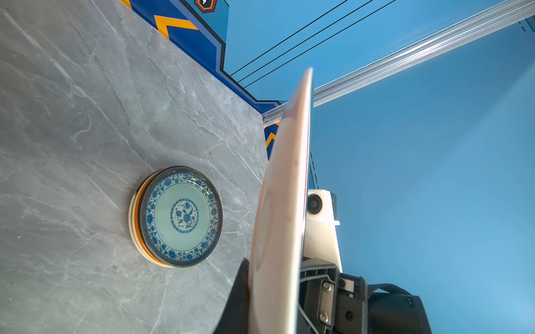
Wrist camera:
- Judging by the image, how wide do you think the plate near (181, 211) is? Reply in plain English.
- Best guess: 14.8 cm.
